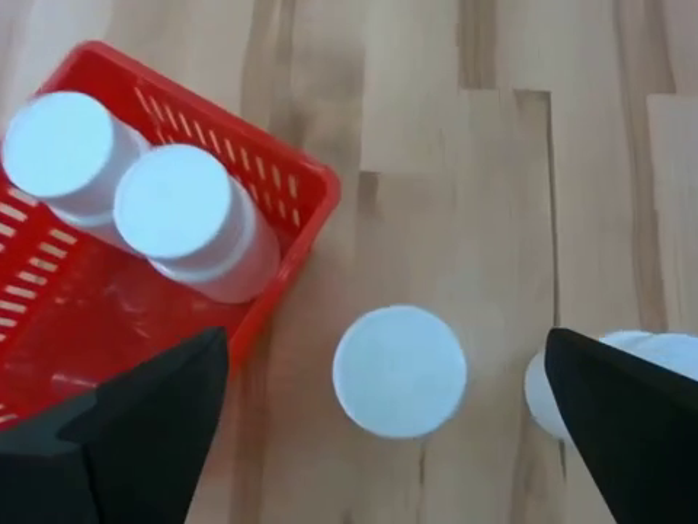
I want to know how far the surface at 365,309 is from the camera. (Unit: centimetres) Write numbers in words. Twenty centimetres.
what is distance of the red basket at 51,315 to the camera
(Unit: centimetres) Write numbers in words. Twenty-one centimetres.
Compare the surface at 610,351 with the surface at 326,272: which one is closer to the camera? The surface at 610,351.
Depth reading at the surface at 422,304? (Unit: centimetres) Write numbers in words. Twenty centimetres.
Distance from camera to the surface at 288,239: does it exceed 30 centimetres? Return a boolean. False
Please report the distance between the lens and the surface at 482,203. (Unit: centimetres) Write numbers in words. Twenty-one centimetres.
What's the depth of the surface at 490,141 in this frame? (Unit: centimetres) Write numbers in words. Twenty-two centimetres.
